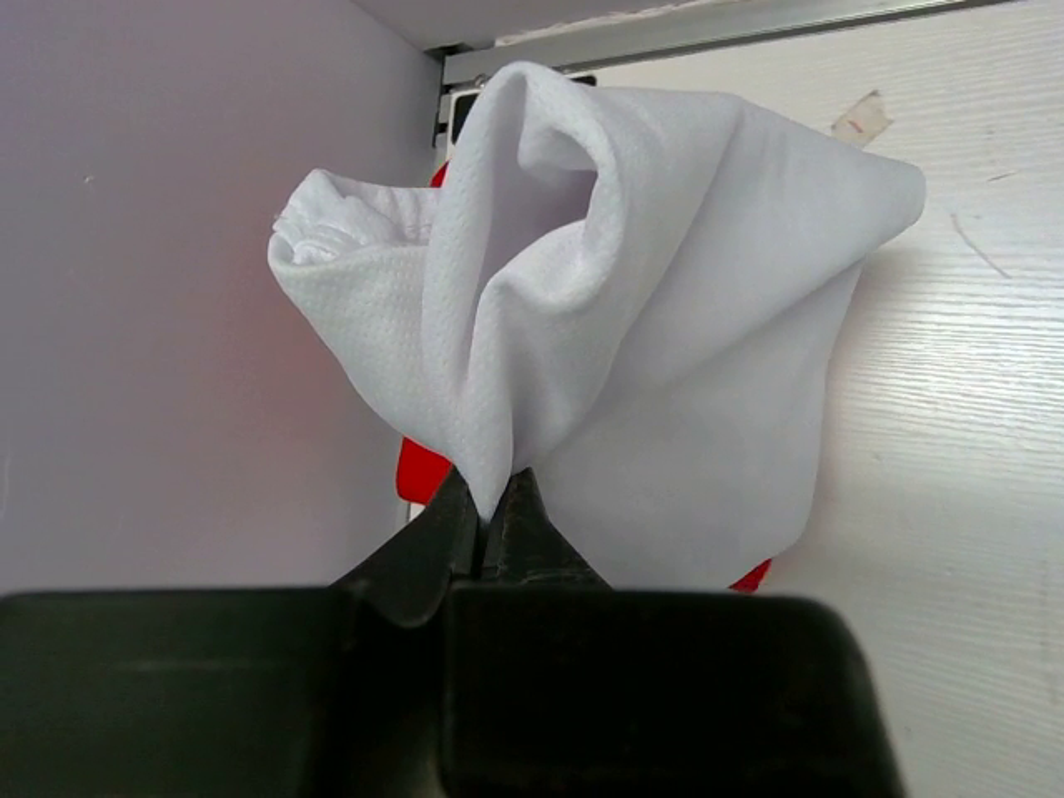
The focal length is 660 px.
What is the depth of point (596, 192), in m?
0.12
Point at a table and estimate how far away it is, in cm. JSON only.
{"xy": [998, 418], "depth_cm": 30.1}
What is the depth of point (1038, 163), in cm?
29.6
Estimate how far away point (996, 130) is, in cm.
30.4
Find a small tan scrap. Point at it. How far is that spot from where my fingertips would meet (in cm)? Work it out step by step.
Where the fingertips would meet: pixel (495, 479), depth ≈ 14.9 cm
Small tan scrap: pixel (860, 117), depth ≈ 33.3 cm
Ahead = object depth − fingertip depth = 33.3 − 14.9 = 18.4 cm
Right of the fingertips ≈ 18.1 cm
Down from the fingertips ≈ -16.5 cm
Straight-line distance = √(ahead² + right² + down²) = √(18.4² + 18.1² + (-16.5)²) = 30.6 cm
